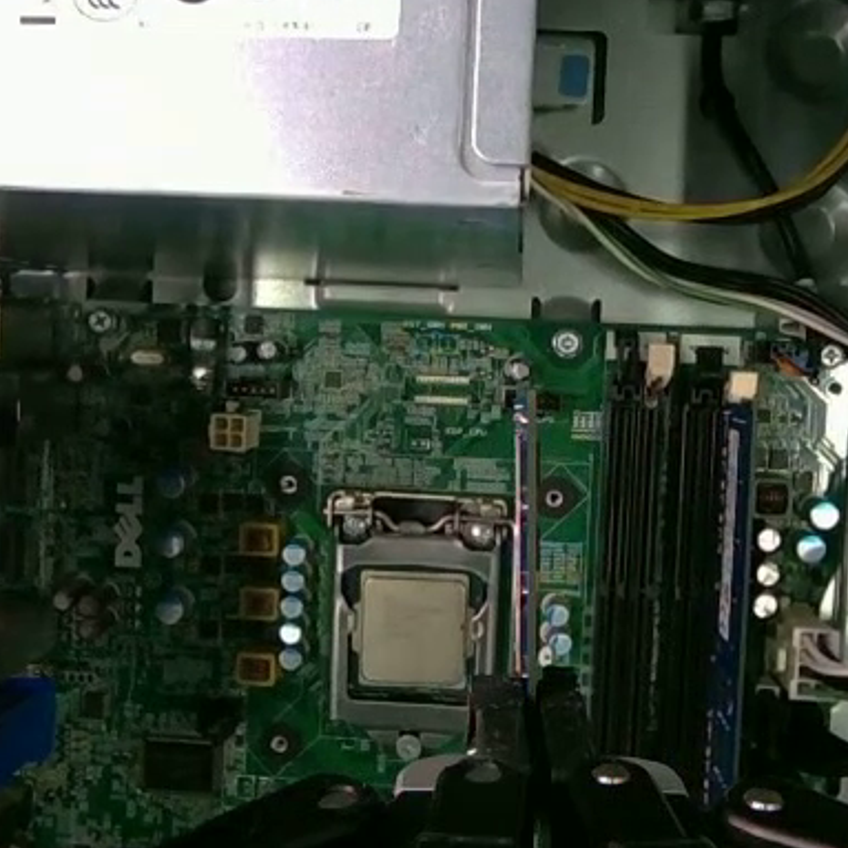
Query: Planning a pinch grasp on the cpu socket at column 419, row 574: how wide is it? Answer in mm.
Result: 44 mm
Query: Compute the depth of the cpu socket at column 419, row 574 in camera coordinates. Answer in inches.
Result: 9.5 in
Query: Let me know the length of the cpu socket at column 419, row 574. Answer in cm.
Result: 6.5 cm
